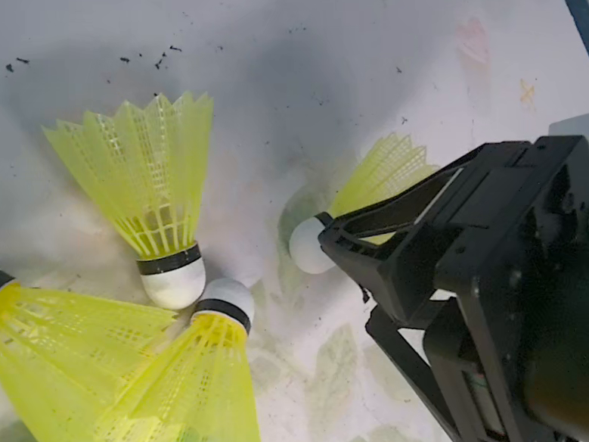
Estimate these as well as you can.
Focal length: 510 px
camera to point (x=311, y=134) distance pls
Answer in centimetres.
28.9 cm
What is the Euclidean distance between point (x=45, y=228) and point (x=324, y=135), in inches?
5.9 in
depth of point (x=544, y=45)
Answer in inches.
17.1 in
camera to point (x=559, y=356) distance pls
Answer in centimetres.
13.0 cm
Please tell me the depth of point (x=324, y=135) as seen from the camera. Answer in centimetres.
29.3 cm
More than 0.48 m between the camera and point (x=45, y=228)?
no
